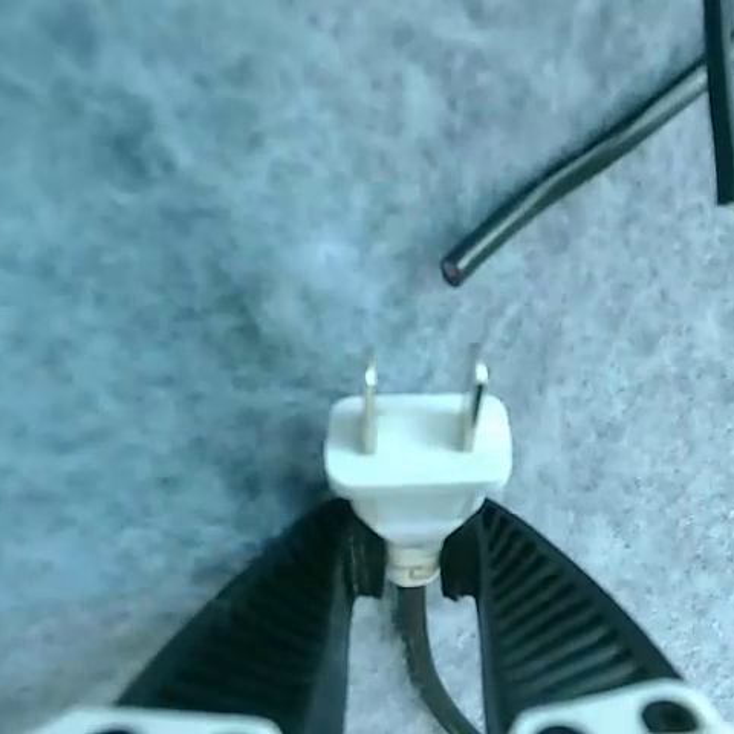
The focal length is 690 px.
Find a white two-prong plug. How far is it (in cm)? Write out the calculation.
Location: (415, 459)
Endpoints: (326, 473), (509, 473)
Apparent span = 509 - 326 = 183 px
Physical span ≈ 2.6 cm
Depth = focal length × physical span / apparent span = 690 × 2.6 / 183 = 9.8 cm
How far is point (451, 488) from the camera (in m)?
0.099
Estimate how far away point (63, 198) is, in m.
0.106
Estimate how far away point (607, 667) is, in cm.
8.7
